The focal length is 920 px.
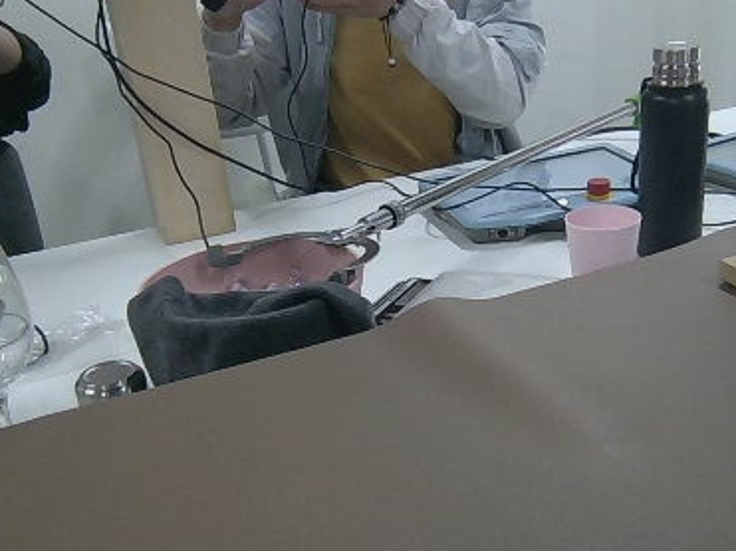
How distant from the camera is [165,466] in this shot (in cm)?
53.7

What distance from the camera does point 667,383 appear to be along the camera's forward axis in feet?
1.846

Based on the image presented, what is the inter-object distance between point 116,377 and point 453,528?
399 millimetres

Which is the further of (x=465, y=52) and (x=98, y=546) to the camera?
(x=465, y=52)

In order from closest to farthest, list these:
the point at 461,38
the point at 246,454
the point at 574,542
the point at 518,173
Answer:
the point at 574,542
the point at 246,454
the point at 518,173
the point at 461,38

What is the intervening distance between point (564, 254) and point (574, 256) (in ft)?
0.436

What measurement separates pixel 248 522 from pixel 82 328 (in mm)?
544

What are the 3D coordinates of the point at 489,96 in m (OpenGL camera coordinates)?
(0.185, 0.273, -1.425)

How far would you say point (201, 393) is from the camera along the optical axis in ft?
2.021

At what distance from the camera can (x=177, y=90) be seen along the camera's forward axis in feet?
3.807

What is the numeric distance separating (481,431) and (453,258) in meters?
0.552

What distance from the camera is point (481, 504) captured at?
47.0 cm

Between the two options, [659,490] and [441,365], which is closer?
[659,490]

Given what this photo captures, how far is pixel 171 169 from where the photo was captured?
1185 millimetres

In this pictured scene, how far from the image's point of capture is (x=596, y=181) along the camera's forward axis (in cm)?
112.8

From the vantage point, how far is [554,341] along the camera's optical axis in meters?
0.633

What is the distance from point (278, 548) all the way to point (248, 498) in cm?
5.0

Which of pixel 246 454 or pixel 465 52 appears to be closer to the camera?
pixel 246 454

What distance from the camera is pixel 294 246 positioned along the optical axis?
2.942 feet

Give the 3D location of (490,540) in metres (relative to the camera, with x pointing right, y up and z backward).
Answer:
(0.060, -0.130, -0.442)

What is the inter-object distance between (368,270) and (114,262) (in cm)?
33.5

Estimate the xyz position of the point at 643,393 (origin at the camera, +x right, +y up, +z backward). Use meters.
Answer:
(0.170, -0.072, -0.556)

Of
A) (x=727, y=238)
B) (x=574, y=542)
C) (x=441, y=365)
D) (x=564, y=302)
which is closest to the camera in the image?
(x=574, y=542)
